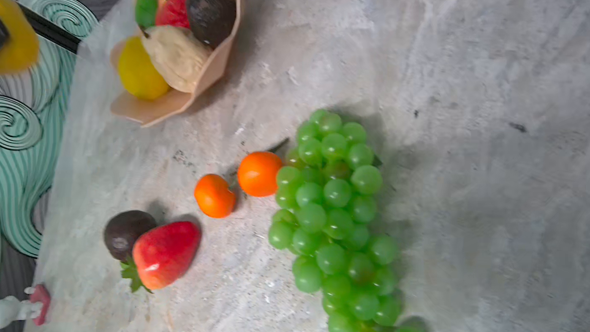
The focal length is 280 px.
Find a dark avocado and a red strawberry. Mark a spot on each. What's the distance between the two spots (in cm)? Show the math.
Dark avocado: pixel (212, 0), depth: about 27.3 cm
Red strawberry: pixel (164, 251), depth: about 28.9 cm
Gap across the image: about 23.4 cm
Depth gap = 28.9 - 27.3 = 1.6 cm
Total distance = sqrt(gap across the image^2 + depth gap^2) = sqrt(23.4^2 + 1.6^2) = 23.5 cm
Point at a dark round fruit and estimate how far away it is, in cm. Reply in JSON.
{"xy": [127, 226], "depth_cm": 32.4}
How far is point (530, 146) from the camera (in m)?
0.17
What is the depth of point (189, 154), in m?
0.36
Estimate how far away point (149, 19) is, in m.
0.37
